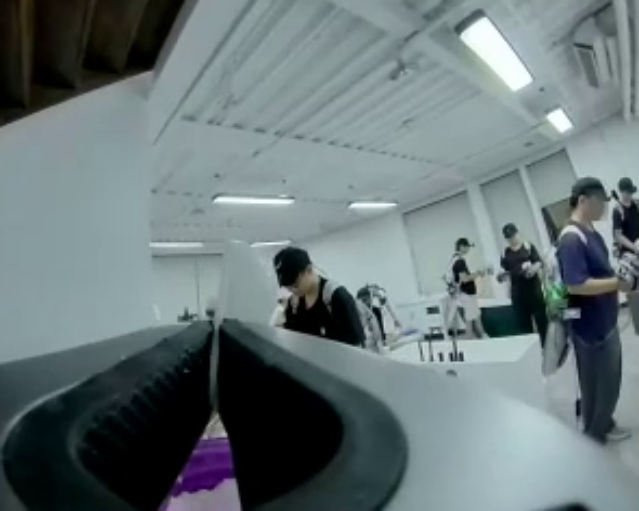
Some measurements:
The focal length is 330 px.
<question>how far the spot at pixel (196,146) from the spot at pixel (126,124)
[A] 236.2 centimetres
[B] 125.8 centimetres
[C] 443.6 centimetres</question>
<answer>B</answer>
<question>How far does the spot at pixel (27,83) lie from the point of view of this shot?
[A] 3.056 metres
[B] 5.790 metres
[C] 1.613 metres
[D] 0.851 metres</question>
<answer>D</answer>
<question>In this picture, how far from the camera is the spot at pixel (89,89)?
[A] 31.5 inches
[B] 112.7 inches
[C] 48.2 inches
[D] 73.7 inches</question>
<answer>C</answer>
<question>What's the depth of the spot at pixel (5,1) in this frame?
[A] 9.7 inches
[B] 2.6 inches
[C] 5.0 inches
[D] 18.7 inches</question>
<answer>D</answer>
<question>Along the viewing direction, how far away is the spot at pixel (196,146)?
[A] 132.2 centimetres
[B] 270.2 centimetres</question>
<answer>B</answer>
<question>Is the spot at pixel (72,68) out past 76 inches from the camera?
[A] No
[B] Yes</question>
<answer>A</answer>
